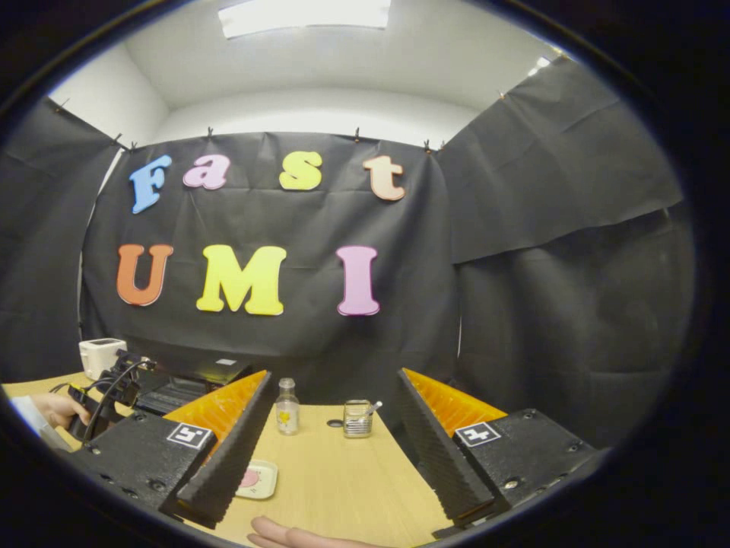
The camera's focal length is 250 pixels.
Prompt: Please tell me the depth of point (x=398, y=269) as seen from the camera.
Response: 1033 mm.

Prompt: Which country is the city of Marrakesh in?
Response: Marrakesh is in Morocco.

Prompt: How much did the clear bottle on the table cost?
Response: I can't tell from the photo.

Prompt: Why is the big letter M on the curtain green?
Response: The letter M is actually yellow, not green.

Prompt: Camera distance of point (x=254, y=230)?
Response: 927 mm.

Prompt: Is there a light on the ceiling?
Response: Yes, there is.

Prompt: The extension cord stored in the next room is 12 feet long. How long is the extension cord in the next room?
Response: 12 feet.

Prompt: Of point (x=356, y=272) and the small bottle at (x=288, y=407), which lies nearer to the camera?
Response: The small bottle at (x=288, y=407).

